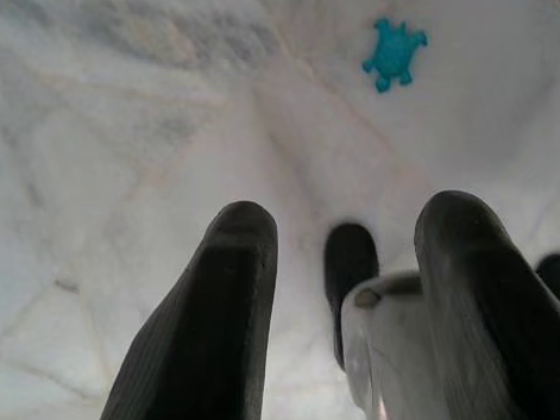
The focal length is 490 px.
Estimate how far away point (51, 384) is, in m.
0.655
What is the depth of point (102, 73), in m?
0.642
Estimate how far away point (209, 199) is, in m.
0.644
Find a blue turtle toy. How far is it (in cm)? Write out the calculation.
Pixel: (394, 51)
Edge pixels: (383, 91), (404, 23)
Apparent size = √((404 − 383)² + (91 − 23)²) = 71 px
Real size ≈ 9.1 cm
Depth = focal length × real size / apparent size = 490 × 9.1 / 71 = 62.8 cm
